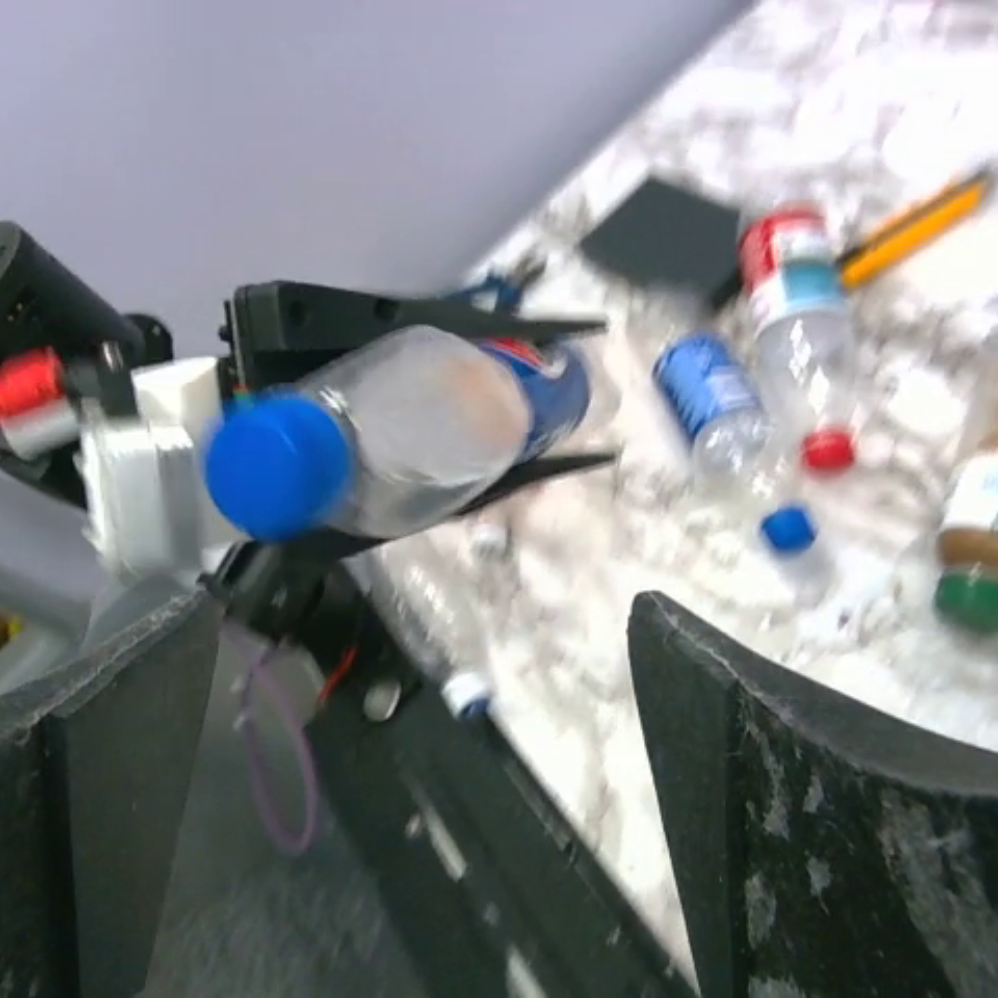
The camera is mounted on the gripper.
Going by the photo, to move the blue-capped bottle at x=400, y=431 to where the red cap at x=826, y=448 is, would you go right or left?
right
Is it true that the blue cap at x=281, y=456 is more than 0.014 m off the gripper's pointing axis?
yes
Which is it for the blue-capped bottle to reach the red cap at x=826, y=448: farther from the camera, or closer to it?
farther
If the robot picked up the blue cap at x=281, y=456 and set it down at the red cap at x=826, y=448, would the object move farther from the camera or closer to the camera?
farther
